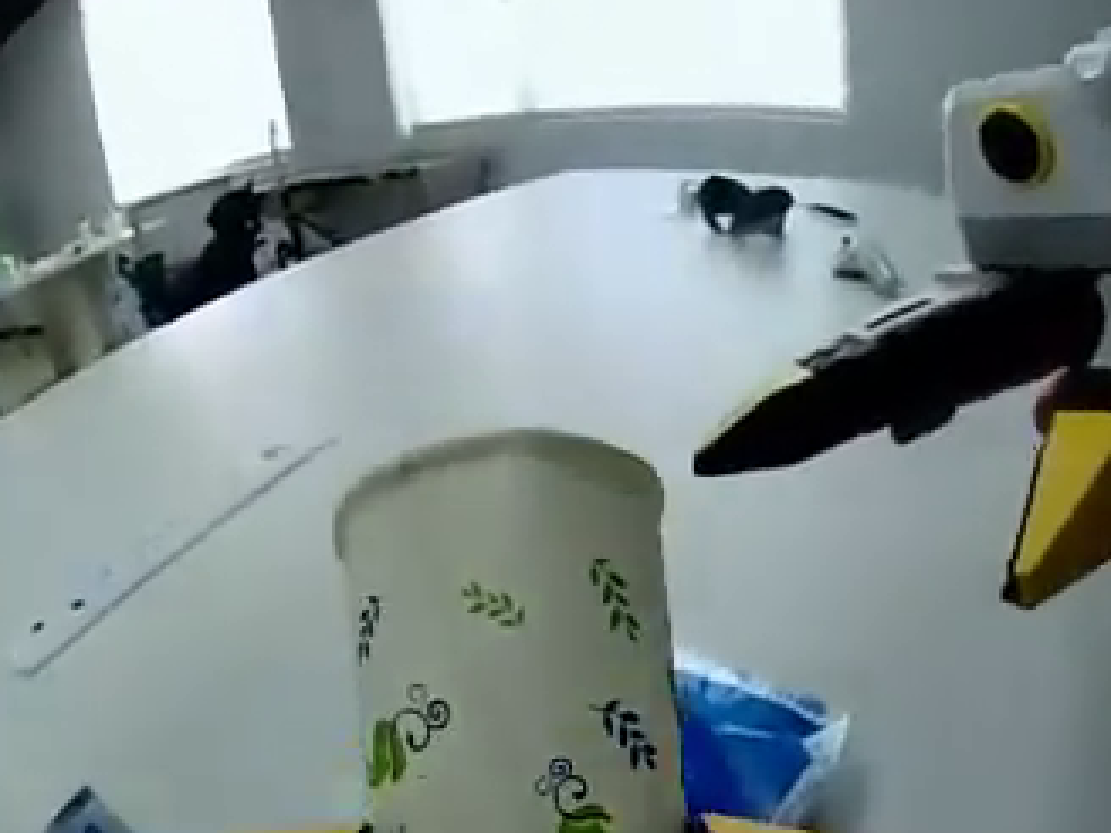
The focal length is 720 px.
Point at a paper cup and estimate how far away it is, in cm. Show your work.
Position in the image: (502, 570)
Endpoints: (365, 712), (672, 691)
Size in pixels = sqrt((672 - 365)**2 + (712 - 691)**2) = 308 px
True size ~ 4.9 cm
Distance = focal length * true size / size in pixels = 720 * 4.9 / 308 = 11.5 cm
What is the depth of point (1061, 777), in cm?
21.7
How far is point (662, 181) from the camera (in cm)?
153.8
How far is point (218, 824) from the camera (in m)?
0.26
